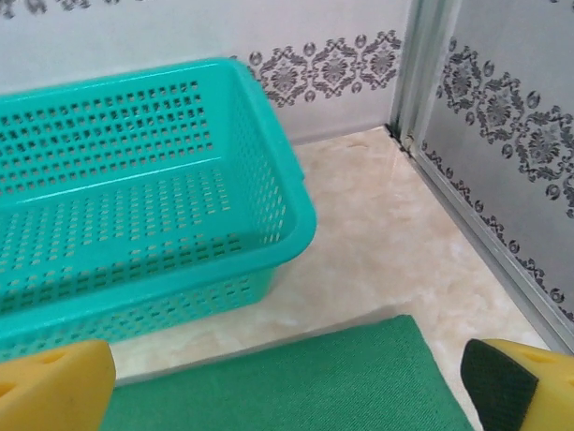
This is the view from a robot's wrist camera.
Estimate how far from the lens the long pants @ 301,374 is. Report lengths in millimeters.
262 millimeters
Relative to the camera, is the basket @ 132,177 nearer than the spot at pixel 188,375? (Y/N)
N
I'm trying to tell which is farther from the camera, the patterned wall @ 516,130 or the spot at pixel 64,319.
the patterned wall @ 516,130
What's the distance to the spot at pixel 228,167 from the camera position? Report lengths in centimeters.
41 centimeters
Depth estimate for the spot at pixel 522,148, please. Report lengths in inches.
13 inches
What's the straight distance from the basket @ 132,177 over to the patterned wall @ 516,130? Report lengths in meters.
0.40 meters
